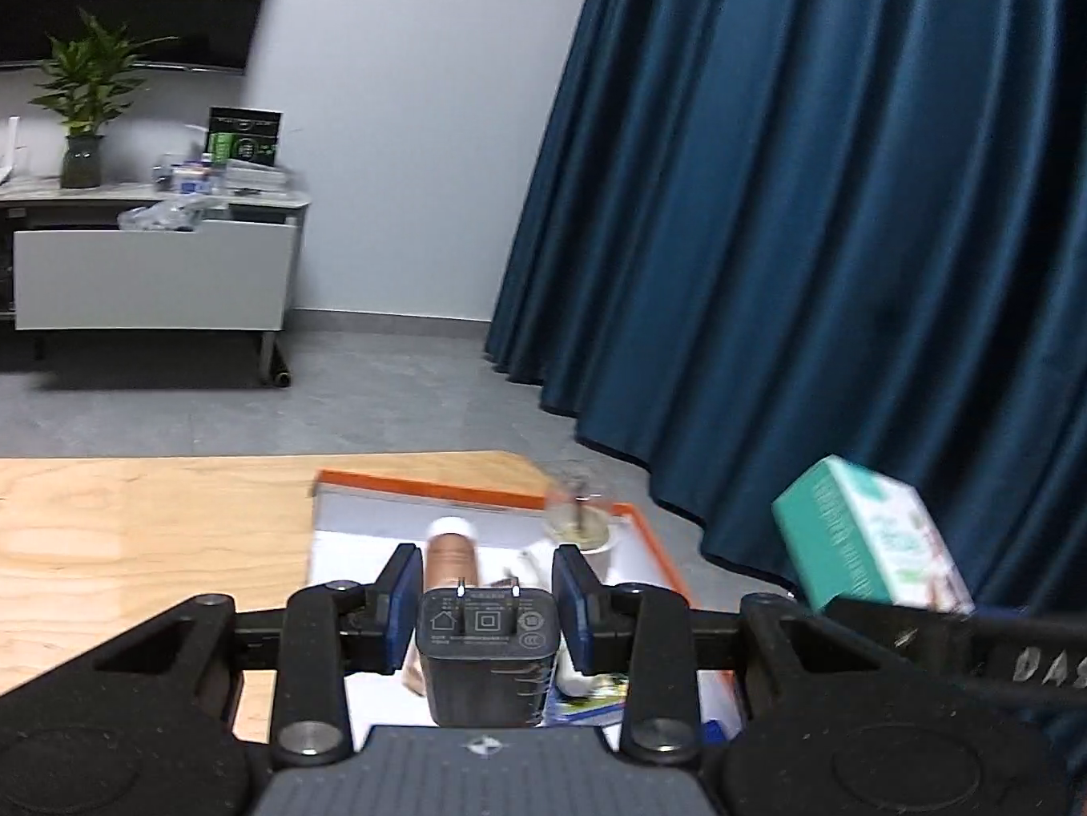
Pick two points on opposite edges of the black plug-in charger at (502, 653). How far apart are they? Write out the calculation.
Actual size: about 2.7 cm
Edge pixels: (420, 656), (556, 652)
Size in pixels = sqrt((556 - 420)^2 + (656 - 652)^2) = 136 px
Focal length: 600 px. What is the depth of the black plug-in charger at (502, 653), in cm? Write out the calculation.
Distance from the camera = focal length * actual size / size in pixels = 600 * 2.7 / 136 = 11.9 cm
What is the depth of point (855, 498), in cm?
20.0
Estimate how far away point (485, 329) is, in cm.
208.7
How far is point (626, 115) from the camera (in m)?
1.404
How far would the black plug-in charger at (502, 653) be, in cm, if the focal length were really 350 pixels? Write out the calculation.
Distance from the camera = focal length * actual size / size in pixels = 350 * 2.7 / 136 = 6.9 cm
